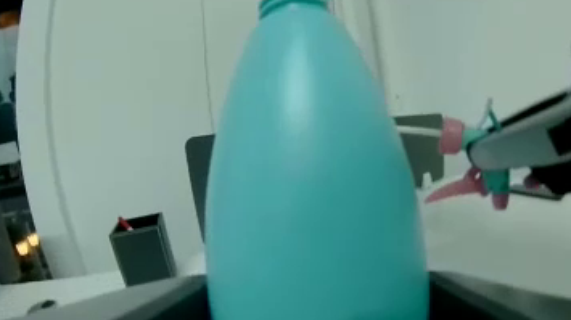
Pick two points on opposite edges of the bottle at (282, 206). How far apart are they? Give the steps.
Real size ~ 5.8 cm
Endpoints: (206, 215), (414, 192)
Size in pixels = sqrt((414 - 206)**2 + (215 - 192)**2) = 209 px
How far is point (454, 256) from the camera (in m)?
0.374
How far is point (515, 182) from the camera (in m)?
0.683
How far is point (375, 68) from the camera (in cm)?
99.0
